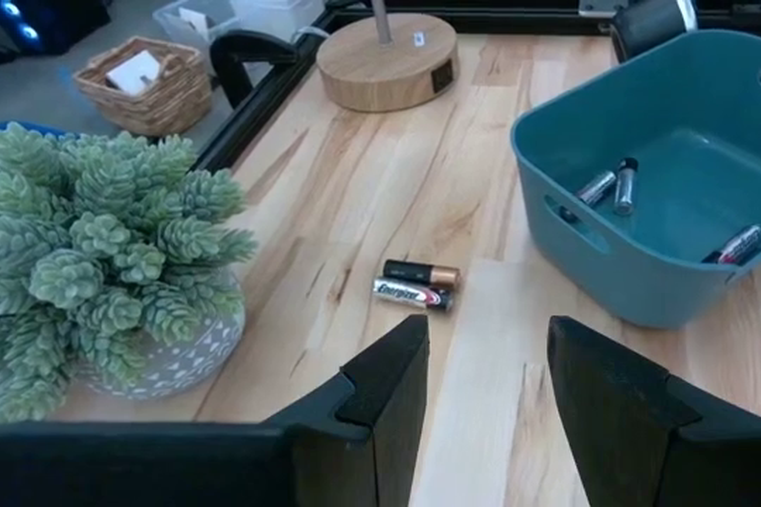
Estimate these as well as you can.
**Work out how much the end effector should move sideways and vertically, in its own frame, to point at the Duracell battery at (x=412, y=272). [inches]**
Move 1.4 in left and 2.0 in down.

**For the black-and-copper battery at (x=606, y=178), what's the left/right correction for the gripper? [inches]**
It comes to 3.9 in right.

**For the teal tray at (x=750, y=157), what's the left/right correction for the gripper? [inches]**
It comes to 8.2 in right.

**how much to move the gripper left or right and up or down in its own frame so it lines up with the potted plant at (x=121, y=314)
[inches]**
The gripper should go 5.6 in left and 1.1 in down.

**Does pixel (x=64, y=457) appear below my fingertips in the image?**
Yes.

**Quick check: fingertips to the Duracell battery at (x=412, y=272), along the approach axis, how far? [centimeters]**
17.0 cm in the pointing direction.

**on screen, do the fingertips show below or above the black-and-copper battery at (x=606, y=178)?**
In the picture, the fingertips are below the black-and-copper battery at (x=606, y=178).

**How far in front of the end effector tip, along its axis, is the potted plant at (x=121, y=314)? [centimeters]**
6.6 cm in the pointing direction.

